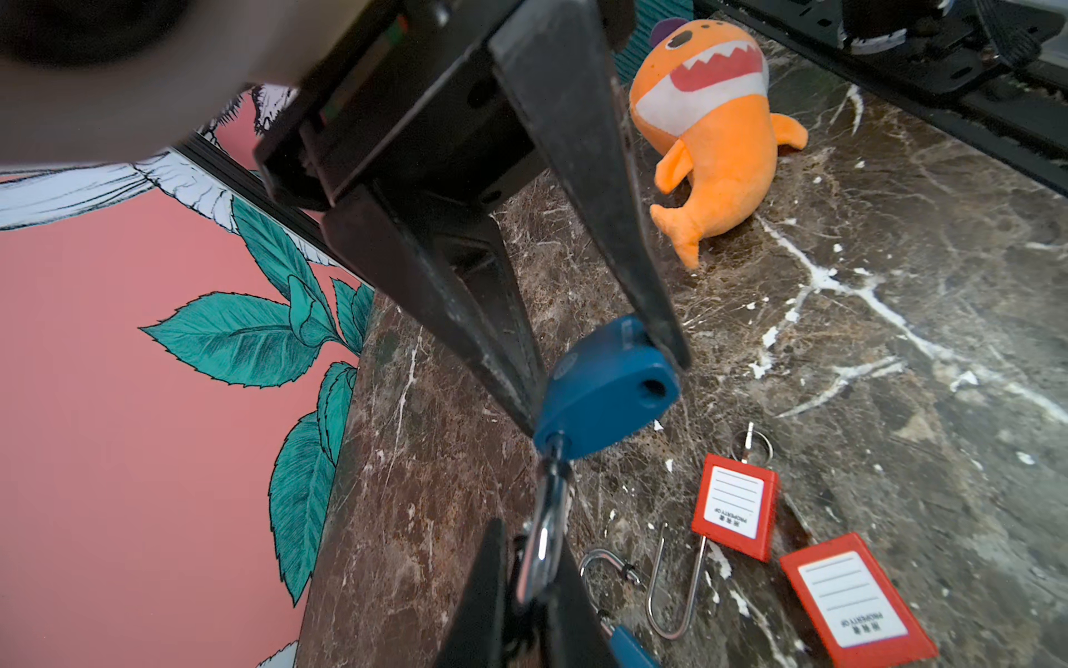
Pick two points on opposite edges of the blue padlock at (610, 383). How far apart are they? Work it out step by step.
Actual span ≈ 3.5 cm
Edges: (534, 435), (660, 351)
Span in pixels = √((660 − 534)² + (435 − 351)²) = 151 px
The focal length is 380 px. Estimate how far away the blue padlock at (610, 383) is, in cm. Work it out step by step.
Depth = focal length × actual span ÷ span in pixels = 380 × 3.5 ÷ 151 = 8.8 cm
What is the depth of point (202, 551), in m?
0.421
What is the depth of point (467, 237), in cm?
11.7
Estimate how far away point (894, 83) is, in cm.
29.5
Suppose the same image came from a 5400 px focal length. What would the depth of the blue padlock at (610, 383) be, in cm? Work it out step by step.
Depth = focal length × actual span ÷ span in pixels = 5400 × 3.5 ÷ 151 = 125.2 cm
